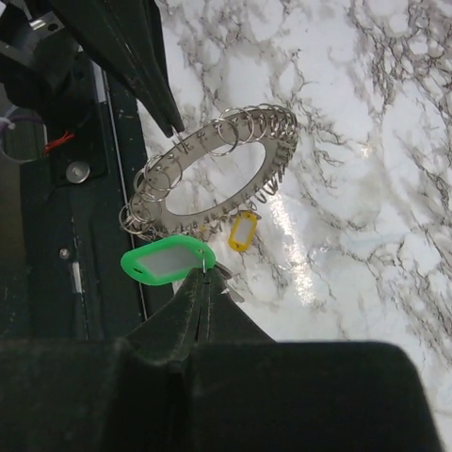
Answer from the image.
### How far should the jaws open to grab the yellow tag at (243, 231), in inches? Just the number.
1.0

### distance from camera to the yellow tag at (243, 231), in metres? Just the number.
0.396

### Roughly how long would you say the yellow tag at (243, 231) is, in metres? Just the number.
0.045

